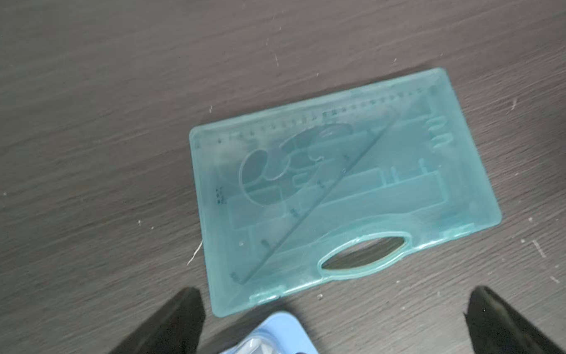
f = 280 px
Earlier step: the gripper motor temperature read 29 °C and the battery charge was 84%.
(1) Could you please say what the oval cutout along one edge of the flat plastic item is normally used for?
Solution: Carrying it by hand.
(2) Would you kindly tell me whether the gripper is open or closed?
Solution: It is open.
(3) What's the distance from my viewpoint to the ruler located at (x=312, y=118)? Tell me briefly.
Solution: Approximately 280 millimeters.
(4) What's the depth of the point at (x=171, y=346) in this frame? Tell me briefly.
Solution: Maybe 86 millimeters.
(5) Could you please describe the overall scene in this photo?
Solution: A translucent teal plastic case with a built-in handle lies on a dark, wood-grain surface with some light specks and scuffs. Part of a blue and white object shows at the bottom edge, between two dark, blurry gripper fingers.
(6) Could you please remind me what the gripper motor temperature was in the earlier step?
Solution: 29 °C
